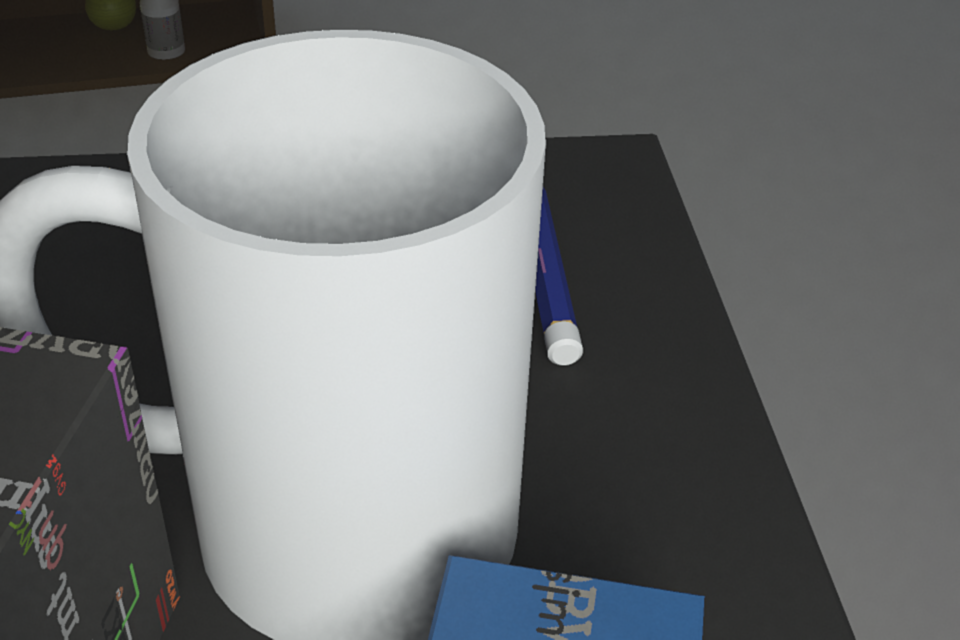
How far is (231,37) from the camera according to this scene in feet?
7.006

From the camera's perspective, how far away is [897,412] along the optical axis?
1.521m

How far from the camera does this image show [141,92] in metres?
2.028

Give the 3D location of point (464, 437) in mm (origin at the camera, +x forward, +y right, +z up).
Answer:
(222, -3, -21)

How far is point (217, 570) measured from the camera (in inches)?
10.01

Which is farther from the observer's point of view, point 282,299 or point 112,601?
point 112,601

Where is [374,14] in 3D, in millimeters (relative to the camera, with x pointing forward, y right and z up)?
(2249, -188, 544)

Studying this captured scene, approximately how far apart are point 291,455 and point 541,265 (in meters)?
0.135

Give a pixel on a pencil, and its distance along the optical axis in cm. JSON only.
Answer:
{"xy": [554, 295], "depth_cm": 32.5}

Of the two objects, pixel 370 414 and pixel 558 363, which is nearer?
pixel 370 414

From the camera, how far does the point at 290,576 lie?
237mm

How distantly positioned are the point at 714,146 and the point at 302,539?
5.893 ft

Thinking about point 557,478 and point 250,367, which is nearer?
point 250,367

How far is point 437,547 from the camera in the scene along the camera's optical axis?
23.7cm

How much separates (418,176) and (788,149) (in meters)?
1.785

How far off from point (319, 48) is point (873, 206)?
1.722m

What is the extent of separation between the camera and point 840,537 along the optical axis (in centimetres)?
137.2

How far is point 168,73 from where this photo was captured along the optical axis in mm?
2042
